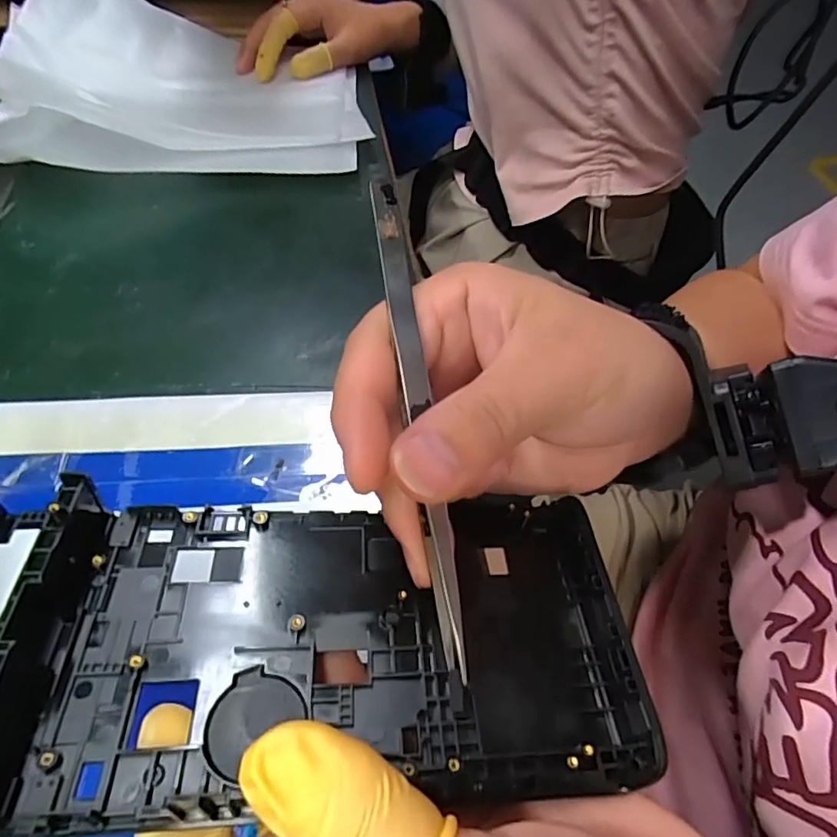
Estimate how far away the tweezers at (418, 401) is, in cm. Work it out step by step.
Edge pixels: (382, 178), (461, 683)
Physical span parallel to the image plane ≈ 13.2 cm
Span in pixels = sqrt((461 - 382)^2 + (683 - 178)^2) = 511 px
Focal length ≈ 550 px
Depth = focal length * physical span / span in pixels = 550 * 13.2 / 511 = 14.2 cm
